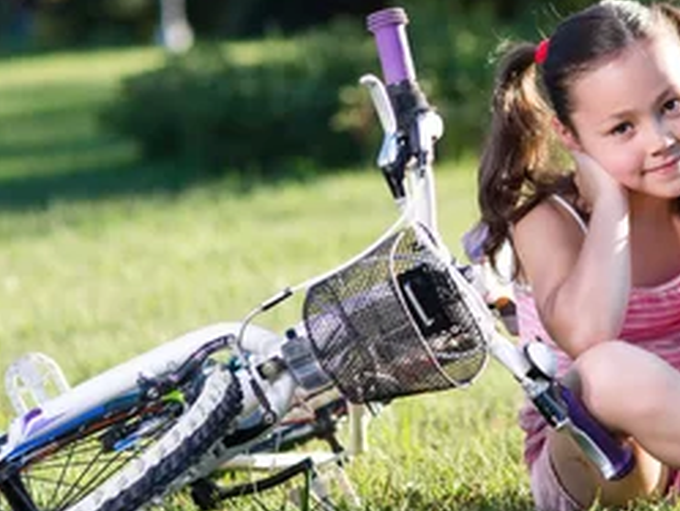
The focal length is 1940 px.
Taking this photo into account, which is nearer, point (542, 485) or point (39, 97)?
point (542, 485)

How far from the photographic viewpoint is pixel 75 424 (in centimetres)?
336

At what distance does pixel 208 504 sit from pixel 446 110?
283 inches

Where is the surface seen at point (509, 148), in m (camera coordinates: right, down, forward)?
(0.32, -0.20, 3.66)

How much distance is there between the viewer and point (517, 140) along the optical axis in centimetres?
366

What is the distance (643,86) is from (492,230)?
417 mm

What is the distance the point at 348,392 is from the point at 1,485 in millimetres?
619

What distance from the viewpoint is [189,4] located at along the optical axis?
47660 mm

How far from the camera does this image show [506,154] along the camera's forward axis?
144 inches

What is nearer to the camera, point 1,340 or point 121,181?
point 1,340

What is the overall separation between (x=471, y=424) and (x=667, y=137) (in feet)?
4.73

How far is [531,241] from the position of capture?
363 centimetres

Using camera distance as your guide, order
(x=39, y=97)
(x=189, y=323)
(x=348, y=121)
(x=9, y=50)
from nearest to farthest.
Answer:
(x=189, y=323) < (x=348, y=121) < (x=39, y=97) < (x=9, y=50)

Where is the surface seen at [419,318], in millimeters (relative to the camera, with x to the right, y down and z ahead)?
(131, 104, 3214)

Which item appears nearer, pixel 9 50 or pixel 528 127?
pixel 528 127

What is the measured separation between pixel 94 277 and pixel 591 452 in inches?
186

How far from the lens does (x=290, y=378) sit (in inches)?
131

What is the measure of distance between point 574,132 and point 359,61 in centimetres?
832

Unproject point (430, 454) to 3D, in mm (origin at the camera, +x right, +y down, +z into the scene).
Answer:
(202, 446, 4345)

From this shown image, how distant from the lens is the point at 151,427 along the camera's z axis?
3.44 m

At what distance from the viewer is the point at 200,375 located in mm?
3444

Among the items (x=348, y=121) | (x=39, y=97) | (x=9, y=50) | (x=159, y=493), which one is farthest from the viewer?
(x=9, y=50)

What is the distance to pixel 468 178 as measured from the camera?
1037cm
